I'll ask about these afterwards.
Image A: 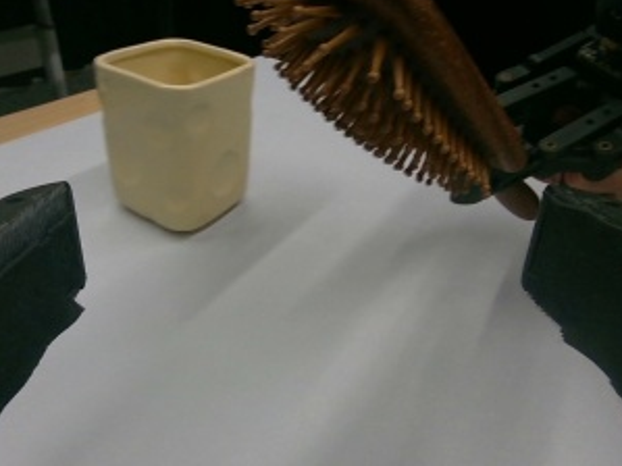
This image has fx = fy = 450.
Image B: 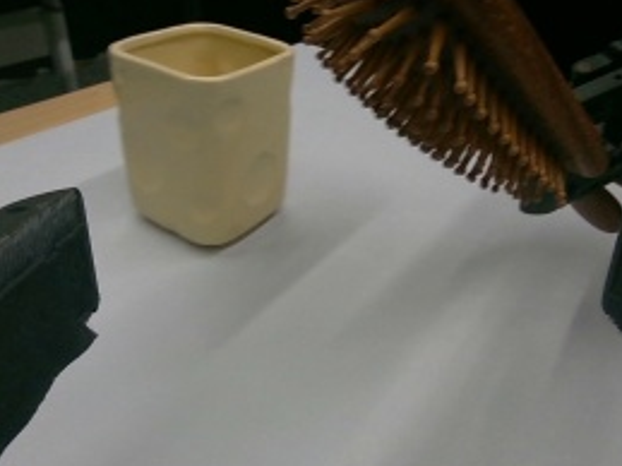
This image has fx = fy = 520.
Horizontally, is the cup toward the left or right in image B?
left
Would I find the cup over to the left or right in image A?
left
